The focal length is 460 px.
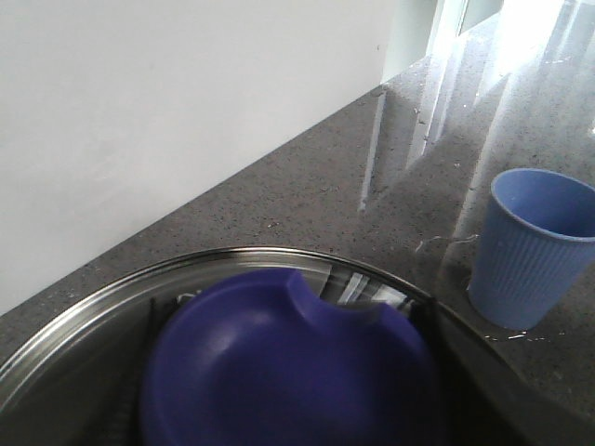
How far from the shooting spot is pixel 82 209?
14.02 inches

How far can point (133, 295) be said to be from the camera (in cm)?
17.2

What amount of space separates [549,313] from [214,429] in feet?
1.210

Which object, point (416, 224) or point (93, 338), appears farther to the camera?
point (416, 224)

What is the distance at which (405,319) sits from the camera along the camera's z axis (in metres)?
0.098

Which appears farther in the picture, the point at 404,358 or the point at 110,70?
the point at 110,70

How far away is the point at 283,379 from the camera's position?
9.2cm

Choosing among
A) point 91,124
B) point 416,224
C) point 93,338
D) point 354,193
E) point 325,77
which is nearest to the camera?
point 93,338

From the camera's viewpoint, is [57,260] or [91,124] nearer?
[91,124]

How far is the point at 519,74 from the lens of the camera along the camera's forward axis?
0.809 metres

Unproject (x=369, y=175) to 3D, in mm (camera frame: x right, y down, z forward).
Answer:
(83, -34, 527)

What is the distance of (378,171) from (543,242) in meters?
0.258

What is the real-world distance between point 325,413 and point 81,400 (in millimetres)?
44

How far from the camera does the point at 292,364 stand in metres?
0.094

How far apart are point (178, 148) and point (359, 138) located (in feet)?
0.849

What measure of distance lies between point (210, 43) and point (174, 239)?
17.6 centimetres

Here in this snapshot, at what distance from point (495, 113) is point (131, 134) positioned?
0.531m

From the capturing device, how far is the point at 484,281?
347mm

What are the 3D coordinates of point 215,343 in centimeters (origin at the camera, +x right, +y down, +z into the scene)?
(-1.7, 2.9, 9.5)

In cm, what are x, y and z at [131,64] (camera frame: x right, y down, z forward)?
(-12.2, -10.2, 33.8)

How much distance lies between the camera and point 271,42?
463 millimetres

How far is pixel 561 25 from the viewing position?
3.539ft

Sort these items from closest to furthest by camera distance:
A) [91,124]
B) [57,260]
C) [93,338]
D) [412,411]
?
[412,411]
[93,338]
[91,124]
[57,260]
